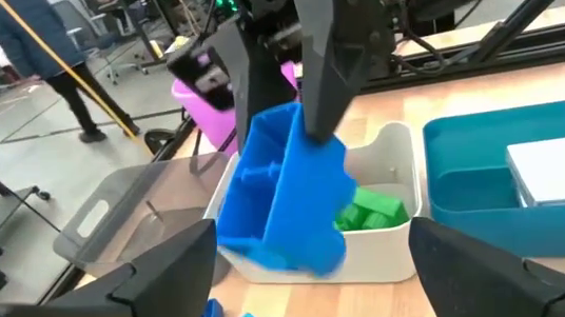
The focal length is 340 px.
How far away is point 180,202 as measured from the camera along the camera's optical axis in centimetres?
47.4

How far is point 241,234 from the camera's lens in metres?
0.144

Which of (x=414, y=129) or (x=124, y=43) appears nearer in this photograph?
(x=414, y=129)

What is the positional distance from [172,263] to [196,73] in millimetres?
181

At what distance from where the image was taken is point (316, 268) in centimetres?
14.1

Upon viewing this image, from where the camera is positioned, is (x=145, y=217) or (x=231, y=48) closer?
(x=231, y=48)

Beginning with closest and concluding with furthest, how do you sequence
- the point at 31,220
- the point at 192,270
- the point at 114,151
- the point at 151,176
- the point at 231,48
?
the point at 192,270
the point at 231,48
the point at 151,176
the point at 31,220
the point at 114,151

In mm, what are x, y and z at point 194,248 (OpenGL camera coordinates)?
(-22, -23, -85)

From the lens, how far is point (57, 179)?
108.48 inches

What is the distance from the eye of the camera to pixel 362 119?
1.677 feet

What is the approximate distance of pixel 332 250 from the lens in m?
0.152

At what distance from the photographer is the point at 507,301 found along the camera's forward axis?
66 millimetres

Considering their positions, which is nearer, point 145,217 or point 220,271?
point 220,271

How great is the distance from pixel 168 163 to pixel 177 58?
0.772 ft

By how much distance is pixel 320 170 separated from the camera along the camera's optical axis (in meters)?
0.152

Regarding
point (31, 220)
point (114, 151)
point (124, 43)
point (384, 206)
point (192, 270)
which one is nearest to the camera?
point (192, 270)

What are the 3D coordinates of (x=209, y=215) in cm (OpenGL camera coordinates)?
(-7.1, -5.6, -33.1)

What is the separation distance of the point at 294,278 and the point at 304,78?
0.735ft

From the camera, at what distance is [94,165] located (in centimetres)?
274.4

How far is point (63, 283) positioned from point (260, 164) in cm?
40.5

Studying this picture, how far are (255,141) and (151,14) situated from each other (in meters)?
5.065

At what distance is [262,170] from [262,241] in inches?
1.27

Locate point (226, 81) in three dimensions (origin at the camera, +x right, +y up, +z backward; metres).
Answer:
(-0.039, 0.053, -0.236)
